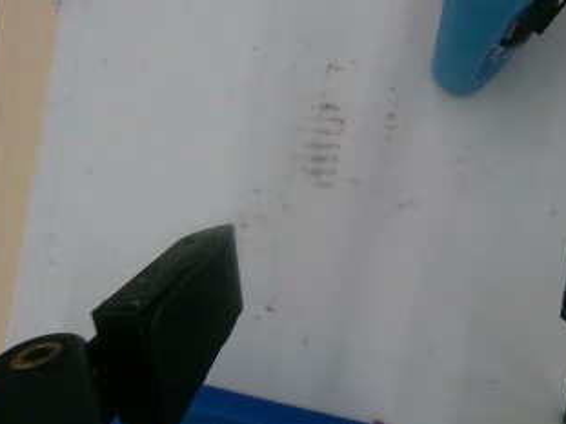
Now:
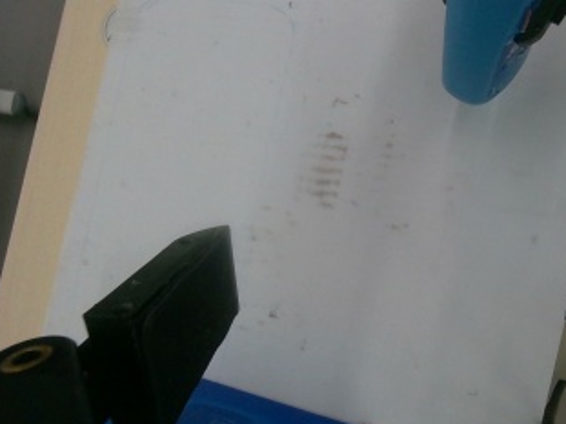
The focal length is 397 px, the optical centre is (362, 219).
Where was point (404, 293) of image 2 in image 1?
[415, 278]
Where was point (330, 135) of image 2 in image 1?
[324, 106]
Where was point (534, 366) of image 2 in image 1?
[556, 349]
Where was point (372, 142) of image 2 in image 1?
[372, 113]
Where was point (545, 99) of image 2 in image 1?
[560, 59]
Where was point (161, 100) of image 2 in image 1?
[127, 74]
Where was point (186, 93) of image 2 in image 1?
[157, 64]
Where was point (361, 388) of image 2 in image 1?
[371, 383]
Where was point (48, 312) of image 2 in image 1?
[11, 319]
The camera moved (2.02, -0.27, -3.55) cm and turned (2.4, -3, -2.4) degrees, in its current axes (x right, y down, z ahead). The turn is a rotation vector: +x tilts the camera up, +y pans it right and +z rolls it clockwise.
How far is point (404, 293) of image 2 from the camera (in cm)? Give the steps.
Same point in image 1: (415, 278)
Lens distortion: small
Corrected for the turn = (415, 278) rotated by (-2.4, 3, 2.4) degrees = (434, 298)
Parallax in x = 434 - 404 = 30 px
Pixels from centre = 434 - 362 = 72 px
Depth = (focal length × move right - pixels from centre × move ahead) / parallax = (397 × 2.02 - 72 × (-3.55)) / 30 = (801.94 - (-255.6)) / 30 = 1057.54 / 30 = 35.3 cm
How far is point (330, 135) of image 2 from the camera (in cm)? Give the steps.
Same point in image 1: (324, 106)
Lens distortion: small
Corrected for the turn = (324, 106) rotated by (-2.4, 3, 2.4) degrees = (350, 123)
Parallax in x = 350 - 330 = 20 px
Pixels from centre = 350 - 362 = -12 px
Depth = (focal length × move right - pixels from centre × move ahead) / parallax = (397 × 2.02 - (-12) × (-3.55)) / 20 = (801.94 - 42.6) / 20 = 759.34 / 20 = 38.0 cm
